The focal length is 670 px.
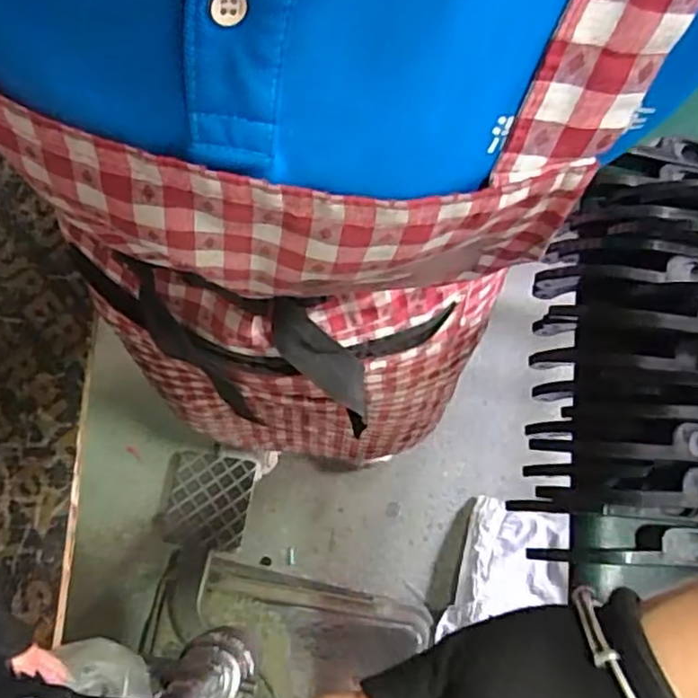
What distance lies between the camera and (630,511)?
46.5cm

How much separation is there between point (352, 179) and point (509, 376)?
1109 millimetres

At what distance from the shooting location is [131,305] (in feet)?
1.43

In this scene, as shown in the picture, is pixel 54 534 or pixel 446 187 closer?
pixel 446 187

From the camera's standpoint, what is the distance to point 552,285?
1.745ft

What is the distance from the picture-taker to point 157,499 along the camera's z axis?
1252 mm

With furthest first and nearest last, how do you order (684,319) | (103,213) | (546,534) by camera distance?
(546,534) → (684,319) → (103,213)

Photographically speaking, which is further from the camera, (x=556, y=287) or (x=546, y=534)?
(x=546, y=534)

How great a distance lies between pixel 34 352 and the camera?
553mm

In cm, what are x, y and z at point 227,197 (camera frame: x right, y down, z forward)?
(-3.9, -4.9, 21.3)

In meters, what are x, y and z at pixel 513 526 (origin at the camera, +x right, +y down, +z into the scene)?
(0.284, 0.308, 1.189)

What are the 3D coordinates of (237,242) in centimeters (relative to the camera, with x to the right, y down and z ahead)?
(-4.1, -3.9, 24.1)

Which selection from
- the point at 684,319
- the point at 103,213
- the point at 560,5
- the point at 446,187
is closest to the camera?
the point at 560,5

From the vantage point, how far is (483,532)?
1.18 metres

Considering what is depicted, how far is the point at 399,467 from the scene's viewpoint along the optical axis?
126.3cm

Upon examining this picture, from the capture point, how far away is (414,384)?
1.872ft

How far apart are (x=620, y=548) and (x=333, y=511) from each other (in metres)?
0.81

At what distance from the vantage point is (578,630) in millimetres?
229

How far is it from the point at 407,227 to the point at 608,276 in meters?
0.33

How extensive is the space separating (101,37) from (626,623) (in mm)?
244

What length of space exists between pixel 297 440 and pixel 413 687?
0.62m

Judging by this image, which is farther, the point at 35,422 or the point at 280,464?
the point at 280,464

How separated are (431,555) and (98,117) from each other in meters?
1.11
